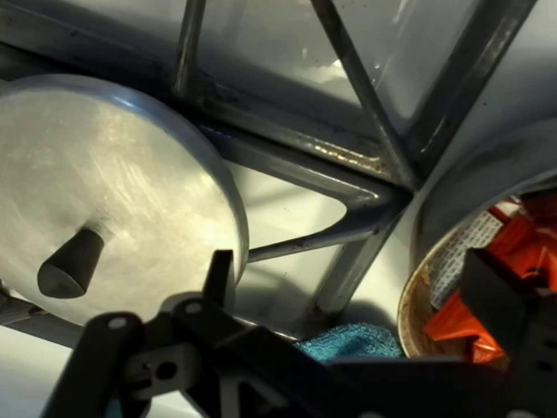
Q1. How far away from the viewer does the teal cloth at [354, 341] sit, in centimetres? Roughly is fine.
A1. 26

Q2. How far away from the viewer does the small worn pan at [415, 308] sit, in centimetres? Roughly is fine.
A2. 20

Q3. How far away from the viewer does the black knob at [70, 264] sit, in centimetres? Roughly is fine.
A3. 19

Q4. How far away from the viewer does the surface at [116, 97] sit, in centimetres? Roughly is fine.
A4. 18

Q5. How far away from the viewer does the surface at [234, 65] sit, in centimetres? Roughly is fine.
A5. 23

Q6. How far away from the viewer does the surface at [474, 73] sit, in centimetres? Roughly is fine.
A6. 19

